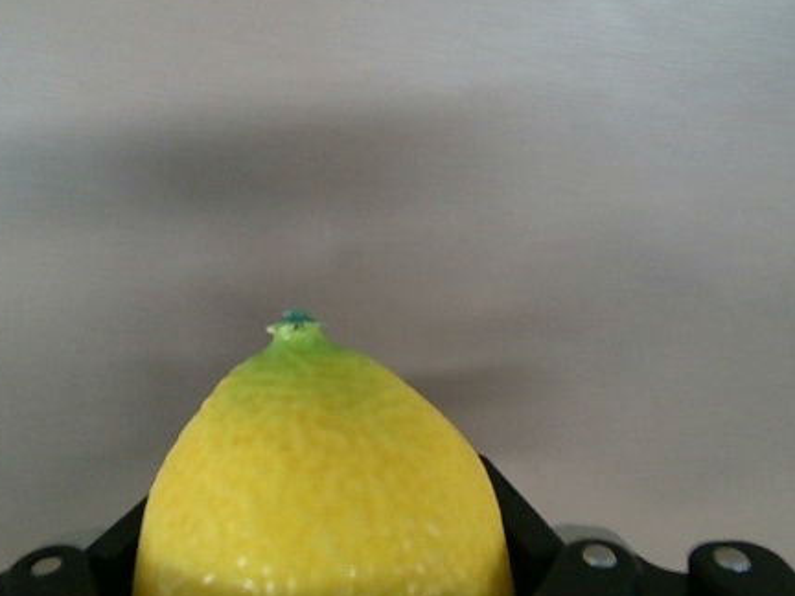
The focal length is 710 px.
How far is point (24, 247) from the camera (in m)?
0.223
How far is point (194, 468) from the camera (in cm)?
10.7
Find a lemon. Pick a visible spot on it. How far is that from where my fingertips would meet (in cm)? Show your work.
Where the fingertips would meet: at (342, 471), depth ≈ 16.4 cm
Lemon: at (321, 517), depth ≈ 9.6 cm
Forward = object depth - fingertip depth = 9.6 - 16.4 = -6.8 cm
Right of the fingertips ≈ 0.2 cm
Down from the fingertips ≈ -1.8 cm
Total distance = √(forward² + right² + down²) = √((-6.8)² + 0.2² + (-1.8)²) = 7.0 cm
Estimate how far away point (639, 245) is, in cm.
20.9
